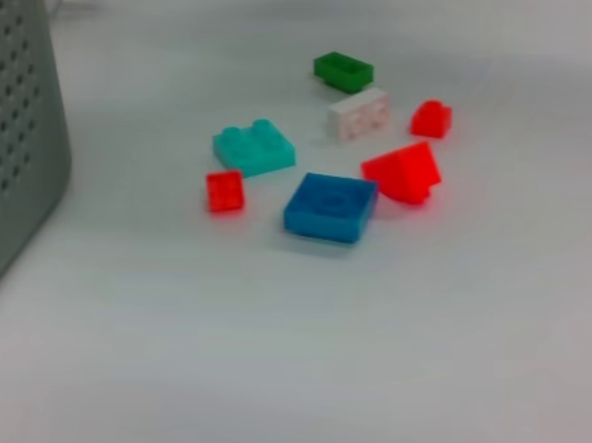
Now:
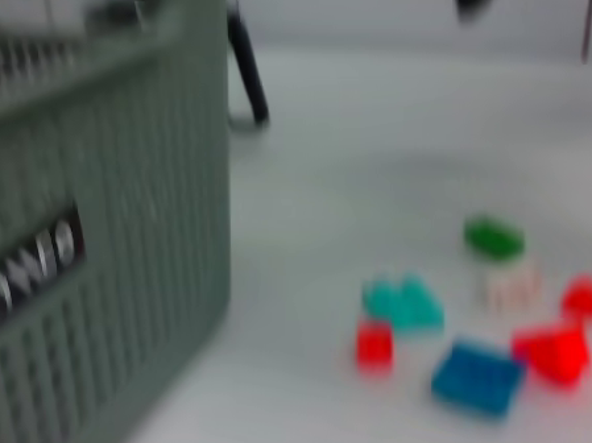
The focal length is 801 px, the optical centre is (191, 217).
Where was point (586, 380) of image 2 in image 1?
[436, 196]
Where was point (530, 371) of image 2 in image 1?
[380, 196]
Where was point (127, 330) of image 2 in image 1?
out of view
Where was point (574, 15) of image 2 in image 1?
out of view
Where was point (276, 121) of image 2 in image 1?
out of view
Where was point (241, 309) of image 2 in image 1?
[88, 177]
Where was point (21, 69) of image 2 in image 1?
out of view
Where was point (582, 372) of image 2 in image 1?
[430, 191]
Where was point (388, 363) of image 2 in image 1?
[240, 209]
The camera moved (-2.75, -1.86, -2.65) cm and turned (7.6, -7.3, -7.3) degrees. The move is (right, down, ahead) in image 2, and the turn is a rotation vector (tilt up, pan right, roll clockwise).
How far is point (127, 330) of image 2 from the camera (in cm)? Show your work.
Match in image 1: out of view, so can't triangulate
Depth by eye ~ 31.3 cm
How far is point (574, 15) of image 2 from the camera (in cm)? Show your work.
Match in image 1: out of view, so can't triangulate
Depth by eye ~ 80.0 cm
